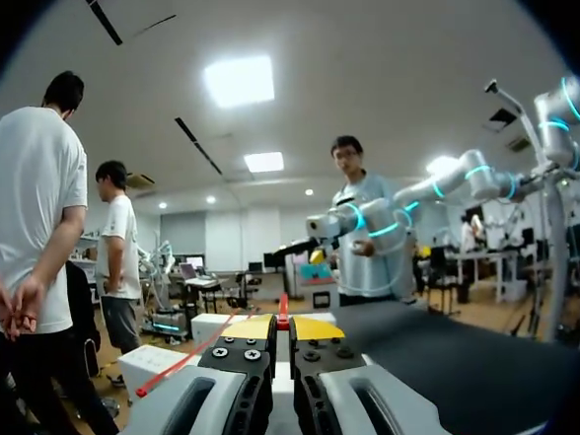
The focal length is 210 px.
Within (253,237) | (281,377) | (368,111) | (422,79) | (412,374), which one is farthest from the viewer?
(253,237)

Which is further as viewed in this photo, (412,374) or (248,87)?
(248,87)

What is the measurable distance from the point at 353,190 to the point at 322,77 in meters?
1.44

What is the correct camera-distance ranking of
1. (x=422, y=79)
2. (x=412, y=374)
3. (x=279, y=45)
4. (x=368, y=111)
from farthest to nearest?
(x=368, y=111)
(x=422, y=79)
(x=279, y=45)
(x=412, y=374)

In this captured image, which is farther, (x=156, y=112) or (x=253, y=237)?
(x=253, y=237)

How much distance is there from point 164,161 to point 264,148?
5.433 ft

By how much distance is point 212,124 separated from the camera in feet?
7.50

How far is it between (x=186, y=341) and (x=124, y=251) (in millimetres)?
1735

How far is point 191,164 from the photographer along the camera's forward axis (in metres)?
3.13

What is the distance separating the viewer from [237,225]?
5335 mm

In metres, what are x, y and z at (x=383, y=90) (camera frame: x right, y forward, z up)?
(1.031, 1.833, 1.414)

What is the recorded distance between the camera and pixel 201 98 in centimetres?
180.0

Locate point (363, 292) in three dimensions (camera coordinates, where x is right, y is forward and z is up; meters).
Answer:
(0.355, 0.916, -0.357)

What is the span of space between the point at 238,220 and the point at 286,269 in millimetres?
1793

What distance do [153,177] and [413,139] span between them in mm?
4573

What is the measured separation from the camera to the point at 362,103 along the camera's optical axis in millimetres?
2086

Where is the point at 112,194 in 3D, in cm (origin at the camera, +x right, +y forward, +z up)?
(-106.0, 91.8, 15.0)

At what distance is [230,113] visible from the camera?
2150 mm

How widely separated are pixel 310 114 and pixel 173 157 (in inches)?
84.06

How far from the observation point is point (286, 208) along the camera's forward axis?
17.247 feet

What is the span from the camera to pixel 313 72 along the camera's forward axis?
165.6 cm

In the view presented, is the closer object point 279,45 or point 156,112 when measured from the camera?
point 279,45

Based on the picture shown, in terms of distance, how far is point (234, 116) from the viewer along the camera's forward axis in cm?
221.3
